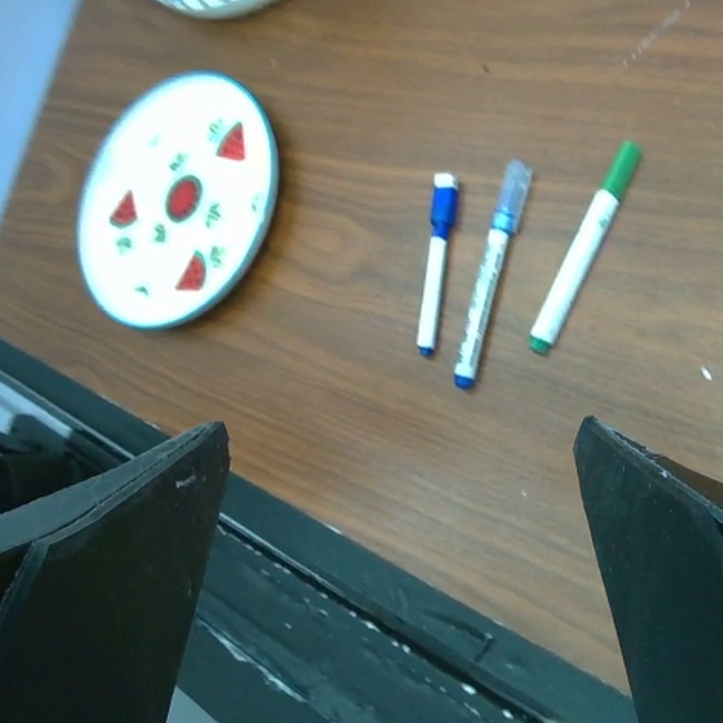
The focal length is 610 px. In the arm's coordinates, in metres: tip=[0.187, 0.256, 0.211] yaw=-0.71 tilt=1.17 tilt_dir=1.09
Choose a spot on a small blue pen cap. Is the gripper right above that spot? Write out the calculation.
Small blue pen cap: at (445, 183)
Where the gripper would land: (576, 473)
Offset right in the image ≈ -0.064 m
Offset up in the image ≈ 0.174 m
Image right, in the arm's axes = (cos(yaw), sin(yaw)) = (cos(-0.71), sin(-0.71)) = (0.758, -0.652)
Image up, in the arm's axes = (-sin(yaw), cos(yaw)) = (0.652, 0.758)
Move = offset right × image right + offset up × image up = -0.064 × (0.758, -0.652) + 0.174 × (0.652, 0.758) = (0.065, 0.174) m
Goal = tip + move = (0.187, 0.256) + (0.065, 0.174) = (0.252, 0.430) m
Distance to move = √(0.065² + 0.174²) = 0.186 m
Lined up (within 0.02 m)? 0.186 ≥ 0.02, so no
